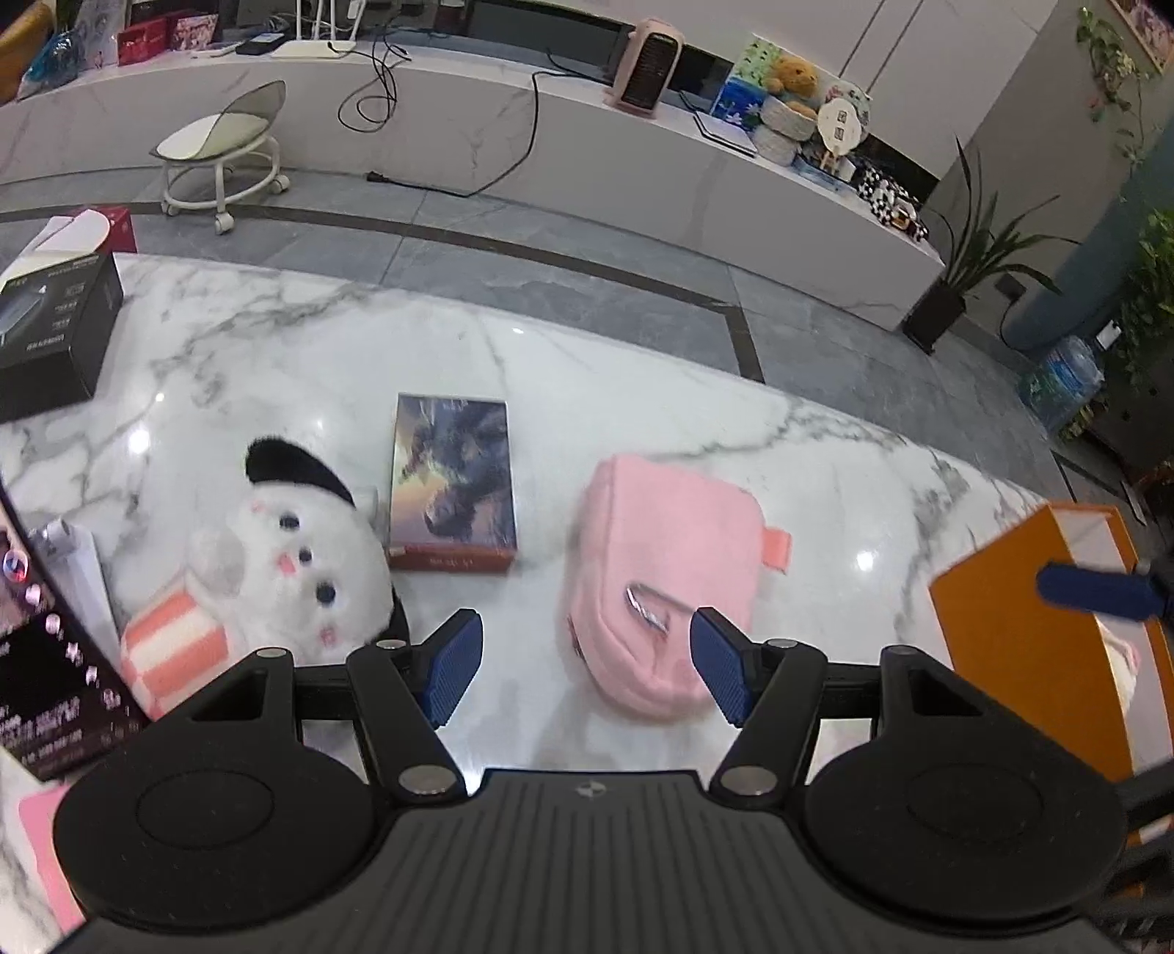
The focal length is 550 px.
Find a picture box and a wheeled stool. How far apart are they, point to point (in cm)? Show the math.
Picture box: at (450, 481), depth ~ 24.7 cm
Wheeled stool: at (220, 154), depth ~ 76.2 cm
Offset in the image plane ~ 96.2 cm
Depth offset = 76.2 - 24.7 = 51.5 cm
Total distance = sqrt(offset in the image plane**2 + depth offset**2) = sqrt(96.2**2 + 51.5**2) = 109.1 cm
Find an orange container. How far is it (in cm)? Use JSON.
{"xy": [1027, 646], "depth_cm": 25.9}
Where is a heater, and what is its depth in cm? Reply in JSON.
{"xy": [646, 67], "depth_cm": 91.9}
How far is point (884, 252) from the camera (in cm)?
127.6
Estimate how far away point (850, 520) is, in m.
0.356
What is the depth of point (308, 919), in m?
0.036
